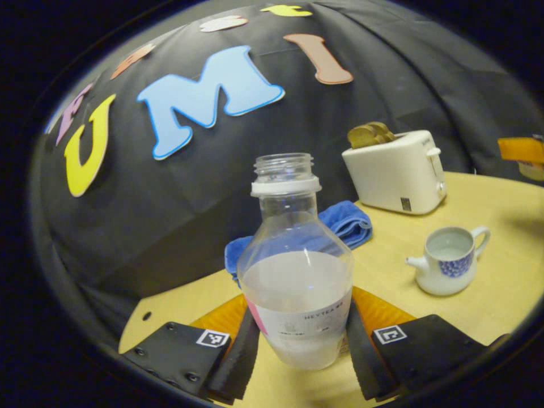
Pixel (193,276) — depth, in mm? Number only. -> 476
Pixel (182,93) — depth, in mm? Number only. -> 366
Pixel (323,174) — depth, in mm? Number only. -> 449
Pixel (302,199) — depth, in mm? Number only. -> 85
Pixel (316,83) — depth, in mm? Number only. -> 378
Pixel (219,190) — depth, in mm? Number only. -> 428
